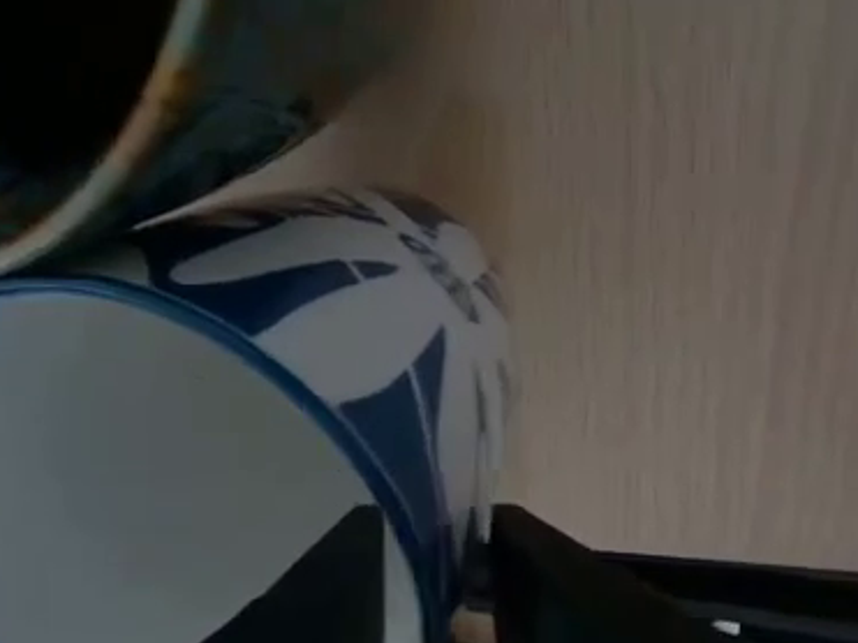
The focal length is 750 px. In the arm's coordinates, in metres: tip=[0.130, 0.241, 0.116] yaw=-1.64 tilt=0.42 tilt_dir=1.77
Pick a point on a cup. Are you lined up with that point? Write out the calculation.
Cup: pixel (262, 322)
Going straight down, the gripper lands at: (451, 542)
Gap right in the image ≈ -0.020 m
Gap up in the image ≈ 0.035 m
Image right, in the arm's axes = (cos(yaw), sin(yaw)) = (cos(-1.64), sin(-1.64)) = (-0.069, -0.998)
Image up, in the arm's axes = (-sin(yaw), cos(yaw)) = (0.998, -0.069)
Move = gap right · image right + gap up · image up = -0.020 · (-0.069, -0.998) + 0.035 · (0.998, -0.069) = (0.036, 0.018) m
Target = tip + move = (0.130, 0.241) + (0.036, 0.018) = (0.166, 0.259) m
Distance to move = √(0.036² + 0.018²) = 0.040 m
Lined up (within 0.02 m)? 0.040 ≥ 0.02, so no
